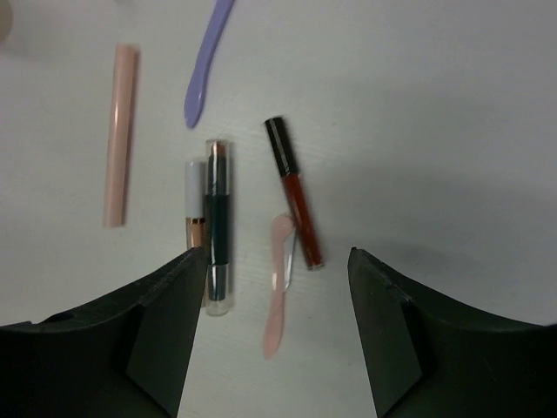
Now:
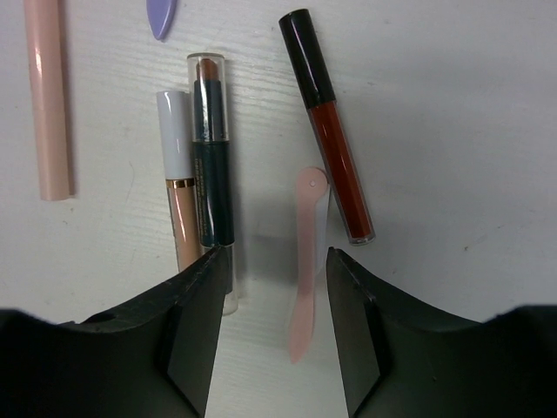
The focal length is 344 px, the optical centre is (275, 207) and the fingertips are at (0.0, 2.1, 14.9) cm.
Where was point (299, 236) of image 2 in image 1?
[273, 262]
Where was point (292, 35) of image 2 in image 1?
[272, 131]
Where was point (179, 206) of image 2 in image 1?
[193, 236]
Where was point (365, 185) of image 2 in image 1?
[319, 229]
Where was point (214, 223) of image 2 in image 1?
[214, 249]
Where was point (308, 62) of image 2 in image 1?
[282, 147]
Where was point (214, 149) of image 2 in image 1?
[218, 199]
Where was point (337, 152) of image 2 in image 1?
[299, 206]
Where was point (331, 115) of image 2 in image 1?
[295, 181]
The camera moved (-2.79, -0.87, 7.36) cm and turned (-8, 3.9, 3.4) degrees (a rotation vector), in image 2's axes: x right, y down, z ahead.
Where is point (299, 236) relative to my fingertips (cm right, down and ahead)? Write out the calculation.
In image 1: (273, 262)
Lens distortion: small
Without the rotation = (273, 262) rotated by (8, -3.9, -3.4) degrees = (252, 214)
Parallax in x = 252 - 299 = -47 px
Pixels from centre = 252 - 275 = -23 px
Depth = (focal length * move right - pixels from centre * move ahead) / parallax = (344 * (-2.79) - (-23) * 7.36) / (-47) = (-959.76 - (-169.28)) / (-47) = -790.48 / (-47) = 16.8 cm
Right of the camera = (x - centre x) * depth / focal length = (299 - 275) * 16.8 / 344 = 1.2 cm
Down from the camera = (y - centre y) * depth / focal length = (236 - 207) * 16.8 / 344 = 1.4 cm
From the fingertips = (right, down, depth) - fingertips = (1.2, 1.4, 16.8) - (0.0, 2.1, 14.9) = (1.2, -0.7, 1.9) cm
Between the fingers? no
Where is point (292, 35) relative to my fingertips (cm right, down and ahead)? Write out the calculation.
In image 1: (272, 131)
Lens distortion: small
Without the rotation = (272, 131) rotated by (8, -3.9, -3.4) degrees = (242, 79)
Parallax in x = 242 - 292 = -50 px
Pixels from centre = 242 - 275 = -33 px
Depth = (focal length * move right - pixels from centre * move ahead) / parallax = (344 * (-2.79) - (-33) * 7.36) / (-50) = (-959.76 - (-242.88)) / (-50) = -716.88 / (-50) = 14.3 cm
Right of the camera = (x - centre x) * depth / focal length = (292 - 275) * 14.3 / 344 = 0.7 cm
Down from the camera = (y - centre y) * depth / focal length = (35 - 207) * 14.3 / 344 = -7.1 cm
From the fingertips = (right, down, depth) - fingertips = (0.7, -7.1, 14.3) - (0.0, 2.1, 14.9) = (0.7, -9.2, -0.6) cm
Between the fingers? no
